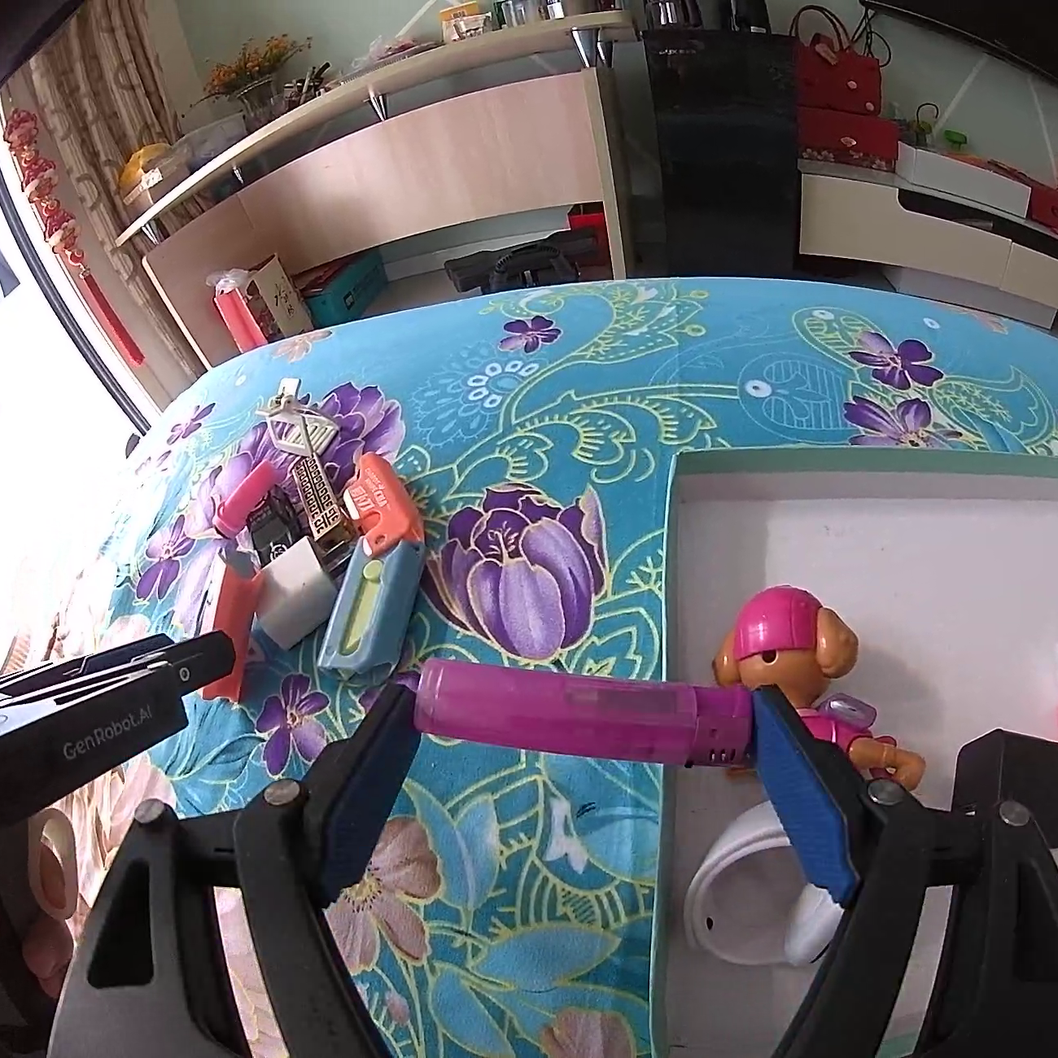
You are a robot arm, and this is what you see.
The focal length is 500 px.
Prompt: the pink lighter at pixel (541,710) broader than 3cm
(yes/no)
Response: No.

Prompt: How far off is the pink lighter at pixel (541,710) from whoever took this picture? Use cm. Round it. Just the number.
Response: 11

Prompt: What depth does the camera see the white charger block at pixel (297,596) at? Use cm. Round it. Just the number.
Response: 21

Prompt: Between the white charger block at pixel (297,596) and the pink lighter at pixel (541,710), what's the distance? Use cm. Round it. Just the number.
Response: 16

